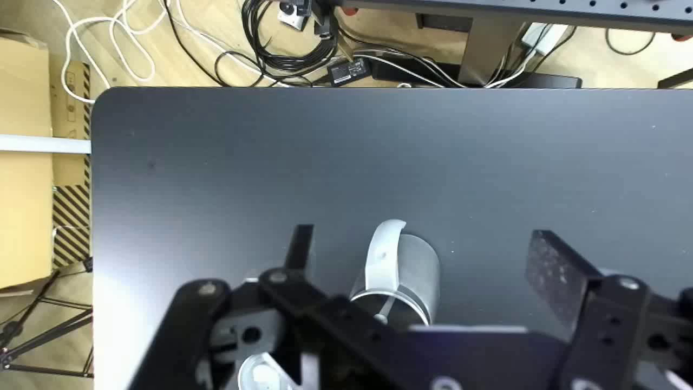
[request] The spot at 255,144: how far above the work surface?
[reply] ~0.0 centimetres.
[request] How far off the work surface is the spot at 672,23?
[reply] ~4.9 centimetres.
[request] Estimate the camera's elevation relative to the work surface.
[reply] ~53.9 centimetres.
